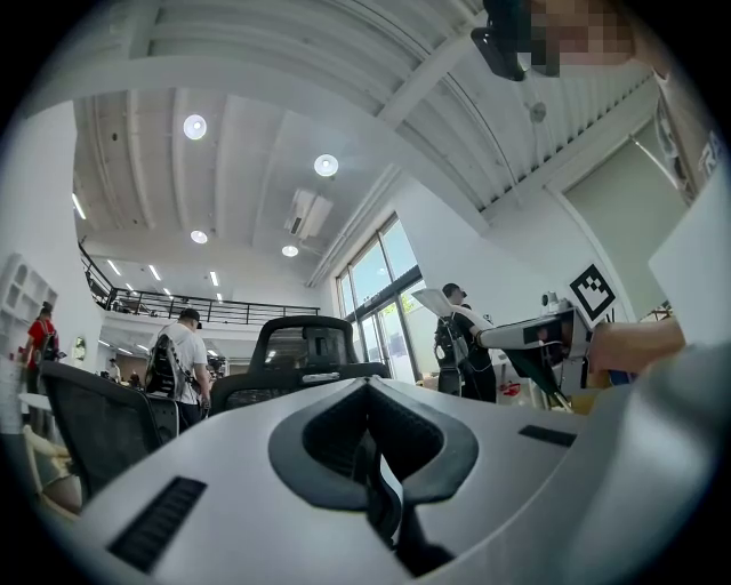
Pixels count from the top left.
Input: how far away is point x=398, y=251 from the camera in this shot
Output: 403 cm
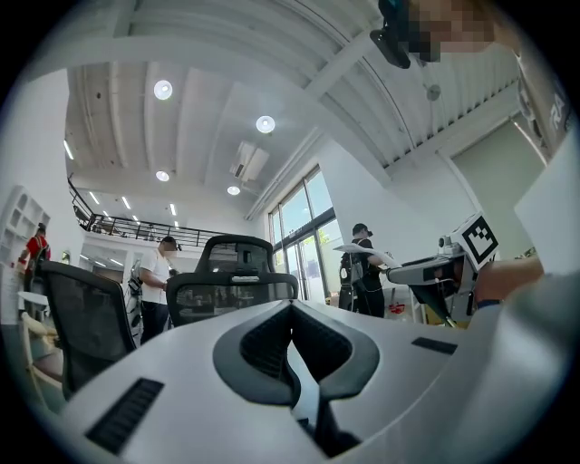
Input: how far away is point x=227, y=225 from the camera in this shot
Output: 593 cm
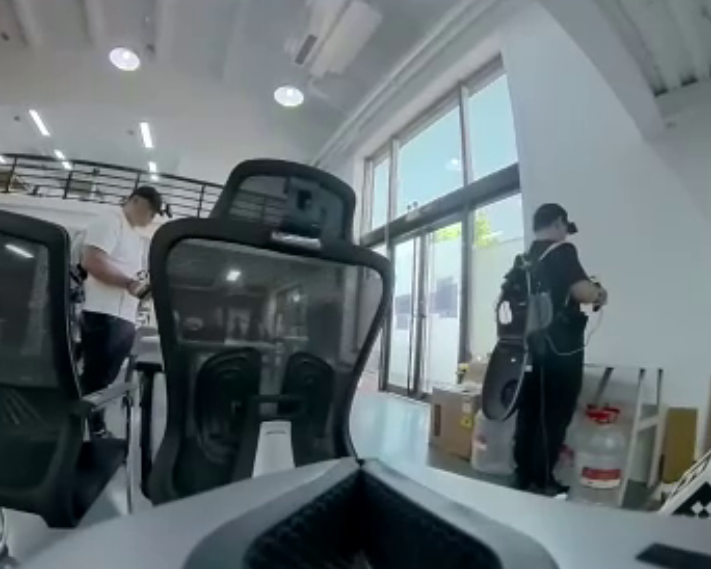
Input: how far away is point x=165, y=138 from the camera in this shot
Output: 503 cm
